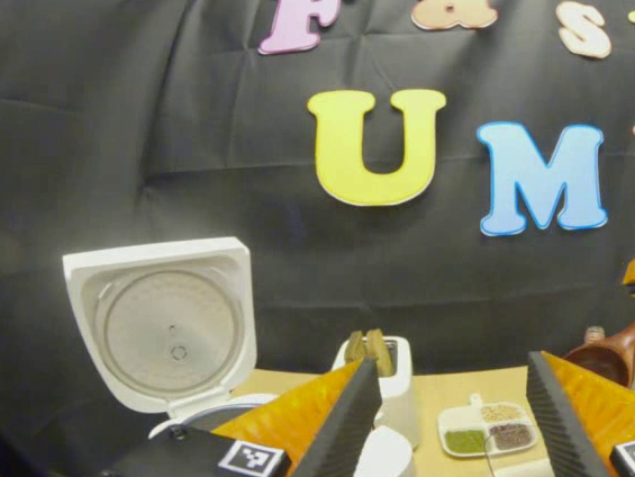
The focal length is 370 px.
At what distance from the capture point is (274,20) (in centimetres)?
91.2

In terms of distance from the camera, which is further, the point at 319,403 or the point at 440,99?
the point at 440,99

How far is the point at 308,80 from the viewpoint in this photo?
896 mm

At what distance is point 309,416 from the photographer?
11.0cm

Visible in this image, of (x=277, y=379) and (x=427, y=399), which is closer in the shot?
(x=427, y=399)

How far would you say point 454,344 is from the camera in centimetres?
85.4

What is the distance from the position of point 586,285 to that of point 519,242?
0.765 ft

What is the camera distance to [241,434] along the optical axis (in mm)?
99

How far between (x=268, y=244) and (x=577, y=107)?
3.031 ft

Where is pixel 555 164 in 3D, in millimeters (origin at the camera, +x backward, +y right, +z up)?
(-731, 585, 209)

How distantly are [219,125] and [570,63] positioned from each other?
1.01 meters

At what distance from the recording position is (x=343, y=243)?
35.33 inches

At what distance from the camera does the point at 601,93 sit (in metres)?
0.66

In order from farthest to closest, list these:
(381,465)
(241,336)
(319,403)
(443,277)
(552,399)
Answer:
(443,277) > (241,336) > (381,465) > (319,403) > (552,399)

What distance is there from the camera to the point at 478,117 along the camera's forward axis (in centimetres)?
79.0

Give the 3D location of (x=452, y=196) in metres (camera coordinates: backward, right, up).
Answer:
(-0.821, 0.326, 0.116)

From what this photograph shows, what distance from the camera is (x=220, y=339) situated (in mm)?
510

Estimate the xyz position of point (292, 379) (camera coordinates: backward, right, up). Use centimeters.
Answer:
(-90.9, -9.4, -42.5)

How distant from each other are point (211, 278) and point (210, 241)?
2.16 inches

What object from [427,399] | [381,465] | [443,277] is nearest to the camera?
[381,465]

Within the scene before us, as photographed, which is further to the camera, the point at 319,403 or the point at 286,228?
the point at 286,228

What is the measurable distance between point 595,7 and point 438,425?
1.37m

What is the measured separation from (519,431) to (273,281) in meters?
0.70
